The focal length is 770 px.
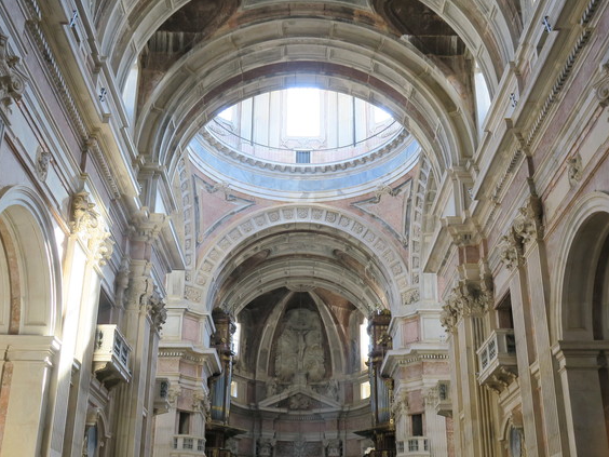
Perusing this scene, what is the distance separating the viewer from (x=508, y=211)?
14.8m

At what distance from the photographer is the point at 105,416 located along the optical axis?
1533 centimetres

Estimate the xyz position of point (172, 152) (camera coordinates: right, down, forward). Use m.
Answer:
(-3.39, -1.93, 19.83)

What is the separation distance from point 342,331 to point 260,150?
1197cm

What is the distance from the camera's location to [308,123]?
34137 millimetres

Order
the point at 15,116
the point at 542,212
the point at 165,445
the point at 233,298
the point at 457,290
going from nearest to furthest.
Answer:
the point at 15,116, the point at 542,212, the point at 457,290, the point at 165,445, the point at 233,298

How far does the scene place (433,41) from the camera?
716 inches

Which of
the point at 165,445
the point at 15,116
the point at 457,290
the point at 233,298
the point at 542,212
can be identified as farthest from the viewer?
the point at 233,298

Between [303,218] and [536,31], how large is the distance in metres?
18.5

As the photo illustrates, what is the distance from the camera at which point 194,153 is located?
29334mm

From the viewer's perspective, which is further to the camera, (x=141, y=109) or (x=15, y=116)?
(x=141, y=109)

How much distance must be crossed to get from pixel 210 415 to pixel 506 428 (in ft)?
62.1

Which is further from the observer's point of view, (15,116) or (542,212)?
(542,212)

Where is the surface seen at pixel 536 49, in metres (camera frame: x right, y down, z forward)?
(3.81, -2.94, 12.81)

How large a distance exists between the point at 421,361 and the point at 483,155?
12979mm

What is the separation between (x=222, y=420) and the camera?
32523 millimetres

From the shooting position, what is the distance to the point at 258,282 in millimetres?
35545

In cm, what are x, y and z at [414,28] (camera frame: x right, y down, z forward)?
(254, -462, 1810)

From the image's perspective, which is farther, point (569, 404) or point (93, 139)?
point (93, 139)

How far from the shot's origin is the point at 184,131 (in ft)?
65.7

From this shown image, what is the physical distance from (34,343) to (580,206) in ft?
27.7

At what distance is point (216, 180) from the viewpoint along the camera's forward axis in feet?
98.9

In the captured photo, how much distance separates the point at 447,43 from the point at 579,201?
7932 millimetres
